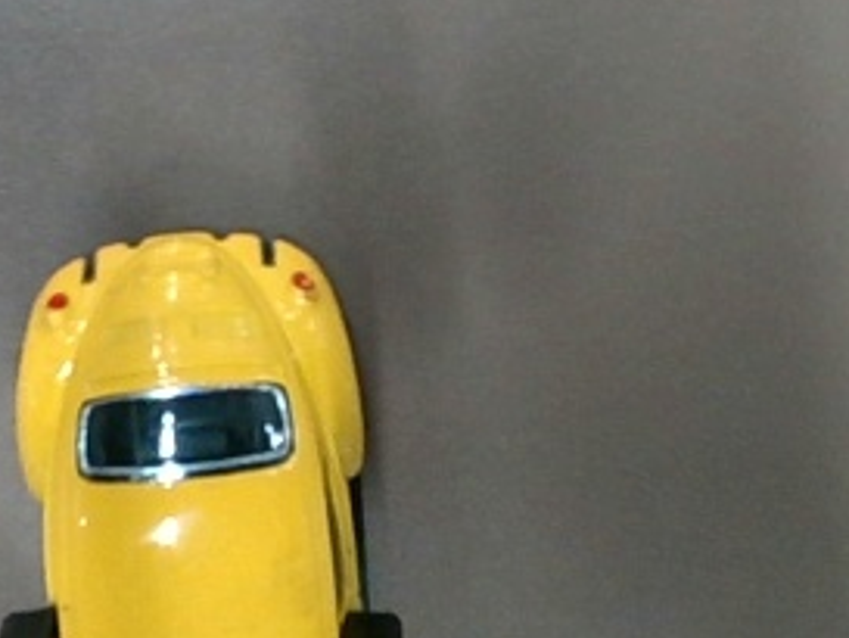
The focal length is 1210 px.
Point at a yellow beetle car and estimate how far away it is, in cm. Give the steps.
Position in the image: (191, 437)
Endpoints: (52, 598), (360, 590)
Size in the image = sqrt((360 - 52)**2 + (598 - 590)**2) = 308 px
Actual size ~ 4.0 cm
Depth = focal length * actual size / size in the image = 1210 * 4.0 / 308 = 15.7 cm
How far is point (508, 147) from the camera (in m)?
0.177
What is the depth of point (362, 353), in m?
0.181
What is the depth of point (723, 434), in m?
0.187
